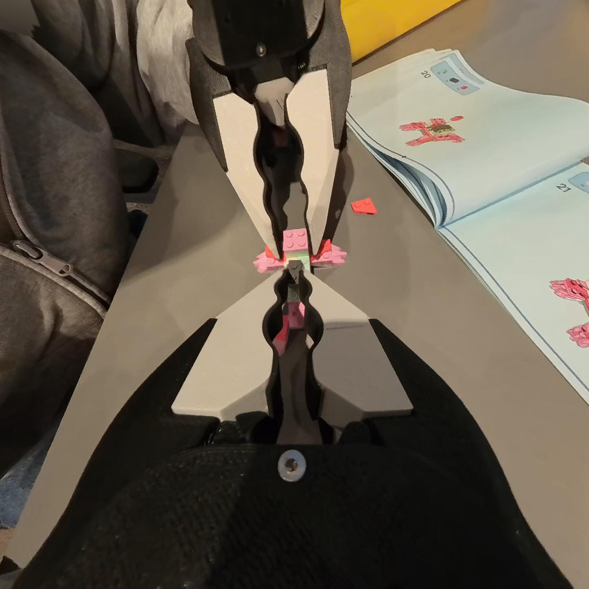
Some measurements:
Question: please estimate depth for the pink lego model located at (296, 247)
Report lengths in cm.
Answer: 16.3

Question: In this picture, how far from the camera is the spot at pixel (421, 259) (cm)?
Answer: 18.0

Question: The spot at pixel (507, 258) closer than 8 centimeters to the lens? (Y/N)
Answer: N

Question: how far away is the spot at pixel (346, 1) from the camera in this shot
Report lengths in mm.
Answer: 219

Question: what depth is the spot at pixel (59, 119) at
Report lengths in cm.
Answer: 18.6

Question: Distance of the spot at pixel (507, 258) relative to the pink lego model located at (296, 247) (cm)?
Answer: 14.6

